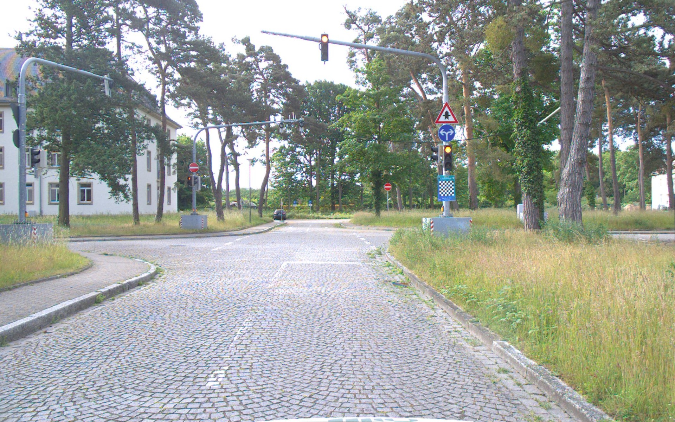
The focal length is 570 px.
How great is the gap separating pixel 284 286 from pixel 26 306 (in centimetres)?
441

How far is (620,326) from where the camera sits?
5.09 m

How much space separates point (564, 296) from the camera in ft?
20.7

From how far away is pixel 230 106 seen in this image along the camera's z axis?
4186 centimetres

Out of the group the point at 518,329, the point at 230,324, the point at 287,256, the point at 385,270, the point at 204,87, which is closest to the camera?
the point at 518,329

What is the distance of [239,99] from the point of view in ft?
130

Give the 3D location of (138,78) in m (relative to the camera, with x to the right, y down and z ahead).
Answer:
(-12.31, -7.40, 34.11)

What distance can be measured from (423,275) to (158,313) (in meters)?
6.09

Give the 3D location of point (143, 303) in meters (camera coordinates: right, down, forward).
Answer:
(-3.35, 1.54, 9.54)

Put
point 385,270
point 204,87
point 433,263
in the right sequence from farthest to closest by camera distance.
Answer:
point 204,87 > point 385,270 > point 433,263

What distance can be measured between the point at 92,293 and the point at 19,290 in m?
1.42

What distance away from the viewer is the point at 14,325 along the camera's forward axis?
755 cm

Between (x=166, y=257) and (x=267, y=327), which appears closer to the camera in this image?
(x=267, y=327)

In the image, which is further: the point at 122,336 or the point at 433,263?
the point at 433,263

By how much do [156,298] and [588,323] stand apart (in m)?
7.40

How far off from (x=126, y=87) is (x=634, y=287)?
34.1 meters

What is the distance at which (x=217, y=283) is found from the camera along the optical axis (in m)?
11.9

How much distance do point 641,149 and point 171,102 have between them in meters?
57.2

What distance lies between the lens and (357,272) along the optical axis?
13843 millimetres

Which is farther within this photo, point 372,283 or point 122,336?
point 372,283

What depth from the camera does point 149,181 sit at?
6330cm

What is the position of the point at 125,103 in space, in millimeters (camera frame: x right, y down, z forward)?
(-14210, -6462, 37109)

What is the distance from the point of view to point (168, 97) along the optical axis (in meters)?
44.7
